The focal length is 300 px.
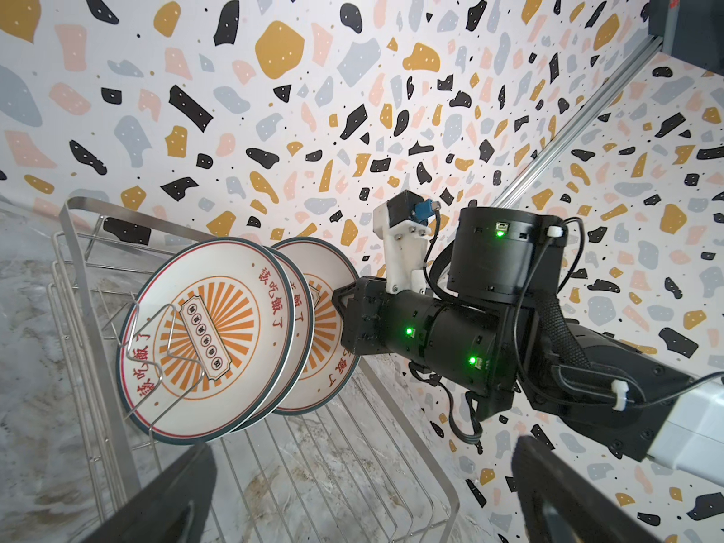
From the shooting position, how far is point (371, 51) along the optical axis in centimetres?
47.5

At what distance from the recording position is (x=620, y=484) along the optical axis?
559mm

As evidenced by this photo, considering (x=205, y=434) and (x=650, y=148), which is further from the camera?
(x=650, y=148)

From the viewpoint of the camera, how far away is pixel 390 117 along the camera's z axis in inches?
21.82

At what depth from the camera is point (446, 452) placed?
26.52 inches

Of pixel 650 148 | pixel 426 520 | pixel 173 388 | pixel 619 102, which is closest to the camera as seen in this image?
pixel 173 388

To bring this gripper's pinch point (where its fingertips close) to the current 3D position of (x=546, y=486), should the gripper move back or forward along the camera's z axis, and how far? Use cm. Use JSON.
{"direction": "back", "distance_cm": 1.7}

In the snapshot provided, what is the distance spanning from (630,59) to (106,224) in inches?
44.60

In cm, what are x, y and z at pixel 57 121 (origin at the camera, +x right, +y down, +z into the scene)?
(-34.9, -16.0, 35.7)

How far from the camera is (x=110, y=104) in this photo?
1.217 ft

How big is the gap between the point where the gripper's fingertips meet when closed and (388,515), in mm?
410

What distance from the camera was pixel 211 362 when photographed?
27.6cm

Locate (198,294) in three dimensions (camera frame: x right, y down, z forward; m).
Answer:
(-0.167, 0.022, 0.309)

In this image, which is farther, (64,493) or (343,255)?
(343,255)

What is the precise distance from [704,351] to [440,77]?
2.247 ft

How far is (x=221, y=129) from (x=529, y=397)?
47.5 centimetres

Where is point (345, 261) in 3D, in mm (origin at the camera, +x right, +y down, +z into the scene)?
(-20, -10, 367)

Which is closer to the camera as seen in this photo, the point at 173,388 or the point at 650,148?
the point at 173,388

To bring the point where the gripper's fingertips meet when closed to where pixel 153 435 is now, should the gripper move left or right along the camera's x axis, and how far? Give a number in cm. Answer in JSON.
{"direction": "left", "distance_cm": 17.5}

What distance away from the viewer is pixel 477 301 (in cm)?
21.5

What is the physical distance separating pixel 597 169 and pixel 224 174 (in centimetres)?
83.8

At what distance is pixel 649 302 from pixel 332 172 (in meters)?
0.695

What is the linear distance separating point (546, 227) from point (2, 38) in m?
0.515

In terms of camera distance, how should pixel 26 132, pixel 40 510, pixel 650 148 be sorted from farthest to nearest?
pixel 650 148
pixel 26 132
pixel 40 510

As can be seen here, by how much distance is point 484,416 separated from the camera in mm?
214

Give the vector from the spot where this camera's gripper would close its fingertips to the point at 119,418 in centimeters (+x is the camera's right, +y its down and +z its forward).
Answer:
(-14.1, 2.5, 8.2)

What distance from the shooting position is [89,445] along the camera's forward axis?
9.04 inches
